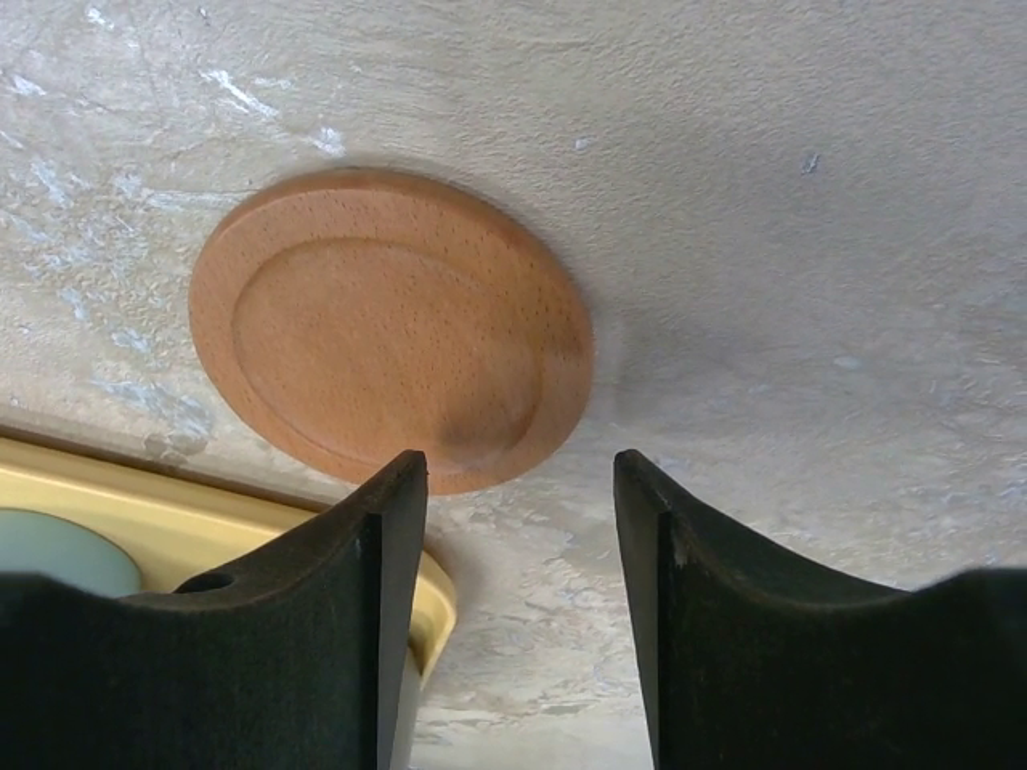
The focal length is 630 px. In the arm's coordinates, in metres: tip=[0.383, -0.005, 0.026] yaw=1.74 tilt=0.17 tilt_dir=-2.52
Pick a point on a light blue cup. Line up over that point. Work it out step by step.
Light blue cup: at (44, 544)
Spot straight below the gripper: (521, 439)
Gap right in the image ≈ -0.156 m
Gap up in the image ≈ -0.060 m
Image right, in the arm's axes = (cos(yaw), sin(yaw)) = (cos(1.74), sin(1.74)) = (-0.168, 0.986)
Image up, in the arm's axes = (-sin(yaw), cos(yaw)) = (-0.986, -0.168)
Move = gap right × image right + gap up × image up = -0.156 × (-0.168, 0.986) + (-0.060) × (-0.986, -0.168) = (0.085, -0.144) m
Goal = tip + move = (0.383, -0.005) + (0.085, -0.144) = (0.468, -0.149) m
Length of the move = √(0.085² + (-0.144)²) = 0.167 m
Lined up already (within 0.02 m)? 0.167 ≥ 0.02, so no
